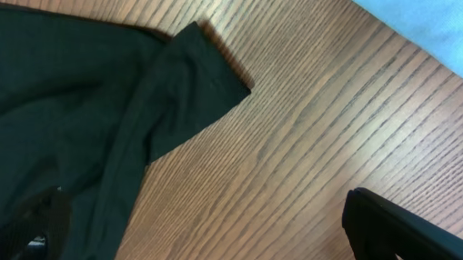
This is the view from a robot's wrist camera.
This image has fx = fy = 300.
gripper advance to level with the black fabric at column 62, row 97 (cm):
18.8
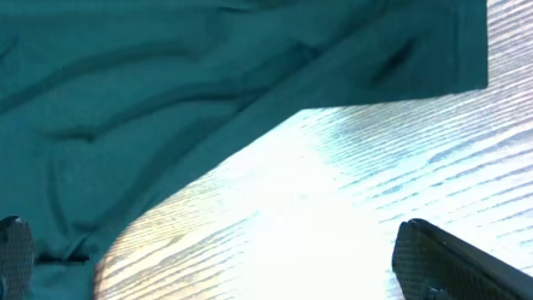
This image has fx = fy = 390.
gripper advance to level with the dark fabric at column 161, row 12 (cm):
24.6
